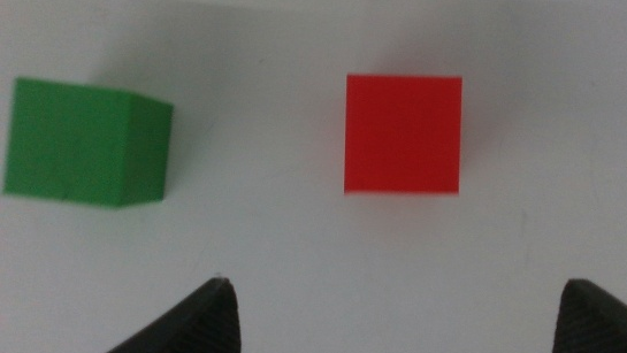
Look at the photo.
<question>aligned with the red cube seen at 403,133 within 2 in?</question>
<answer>yes</answer>
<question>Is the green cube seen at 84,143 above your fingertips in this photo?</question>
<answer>yes</answer>
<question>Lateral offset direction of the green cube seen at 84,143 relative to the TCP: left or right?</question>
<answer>left</answer>
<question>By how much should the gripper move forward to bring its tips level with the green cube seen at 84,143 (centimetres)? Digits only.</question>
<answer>11.2</answer>
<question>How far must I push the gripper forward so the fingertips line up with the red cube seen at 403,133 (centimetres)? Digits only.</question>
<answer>11.2</answer>
